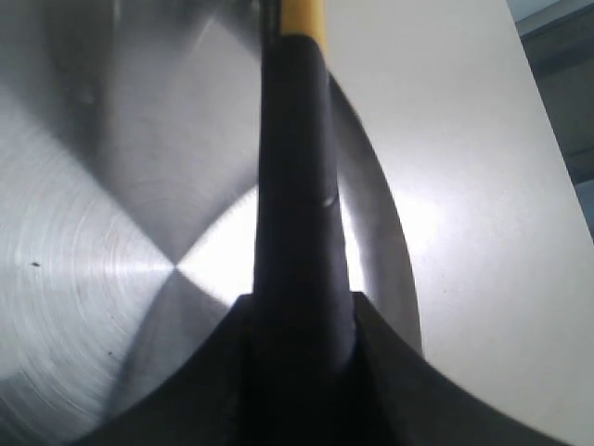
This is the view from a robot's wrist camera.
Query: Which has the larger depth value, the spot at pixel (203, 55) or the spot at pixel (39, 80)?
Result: Farther: the spot at pixel (203, 55)
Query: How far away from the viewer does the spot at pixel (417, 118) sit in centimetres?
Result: Roughly 33.7 cm from the viewpoint.
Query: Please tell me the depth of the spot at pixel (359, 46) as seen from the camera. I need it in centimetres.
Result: It's roughly 30.0 cm from the lens.
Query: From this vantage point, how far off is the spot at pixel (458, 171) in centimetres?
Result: The spot at pixel (458, 171) sits about 37.1 cm away.
